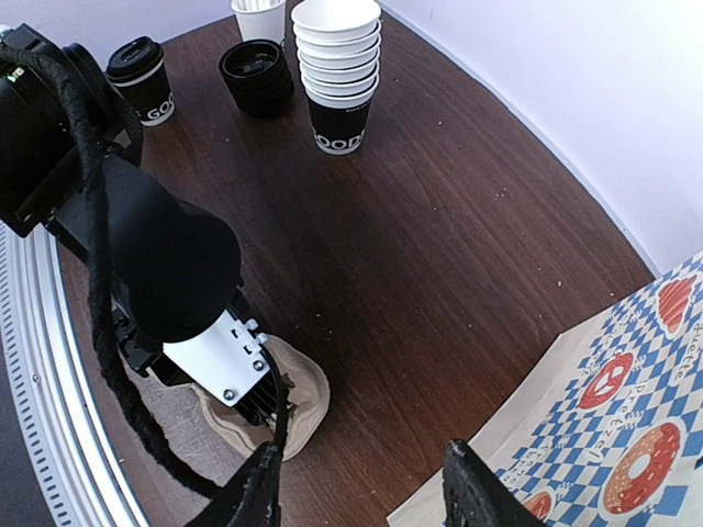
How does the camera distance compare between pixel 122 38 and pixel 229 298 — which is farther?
pixel 122 38

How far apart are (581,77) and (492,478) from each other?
546mm

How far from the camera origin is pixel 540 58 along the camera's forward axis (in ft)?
1.50

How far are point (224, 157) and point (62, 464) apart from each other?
44.0cm

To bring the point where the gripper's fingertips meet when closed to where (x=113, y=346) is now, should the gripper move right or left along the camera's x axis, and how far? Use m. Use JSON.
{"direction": "left", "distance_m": 0.065}

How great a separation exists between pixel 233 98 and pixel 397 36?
342mm

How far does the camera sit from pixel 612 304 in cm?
40.5

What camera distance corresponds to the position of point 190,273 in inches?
5.40

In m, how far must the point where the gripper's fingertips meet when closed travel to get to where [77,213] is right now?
0.14

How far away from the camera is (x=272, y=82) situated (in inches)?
17.66

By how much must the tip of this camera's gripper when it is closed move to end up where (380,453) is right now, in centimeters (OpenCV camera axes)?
(2.1, 13.2, 23.5)

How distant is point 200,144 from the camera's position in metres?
0.47

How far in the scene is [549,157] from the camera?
0.50 meters

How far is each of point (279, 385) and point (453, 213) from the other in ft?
1.04

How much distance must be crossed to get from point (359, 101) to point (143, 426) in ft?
1.24

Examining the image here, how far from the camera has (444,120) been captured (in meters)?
0.51

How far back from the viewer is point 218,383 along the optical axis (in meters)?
0.20

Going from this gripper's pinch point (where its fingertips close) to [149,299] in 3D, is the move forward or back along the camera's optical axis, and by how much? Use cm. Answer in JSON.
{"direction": "forward", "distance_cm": 3.2}

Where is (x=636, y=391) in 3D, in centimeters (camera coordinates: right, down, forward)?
(15.6, 7.3, 15.9)

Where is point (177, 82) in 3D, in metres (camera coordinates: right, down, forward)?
(-0.306, -0.303, 0.535)

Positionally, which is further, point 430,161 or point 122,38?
point 122,38

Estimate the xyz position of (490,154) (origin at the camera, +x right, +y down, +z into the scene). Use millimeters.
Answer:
(189, -152, 493)

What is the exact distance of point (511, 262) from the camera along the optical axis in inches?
16.57

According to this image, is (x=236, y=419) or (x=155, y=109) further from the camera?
(x=155, y=109)

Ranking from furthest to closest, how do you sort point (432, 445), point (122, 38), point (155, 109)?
point (122, 38) → point (155, 109) → point (432, 445)

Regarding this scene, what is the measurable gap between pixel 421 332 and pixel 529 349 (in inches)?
5.01

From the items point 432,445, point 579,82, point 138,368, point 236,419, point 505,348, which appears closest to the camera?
point 138,368
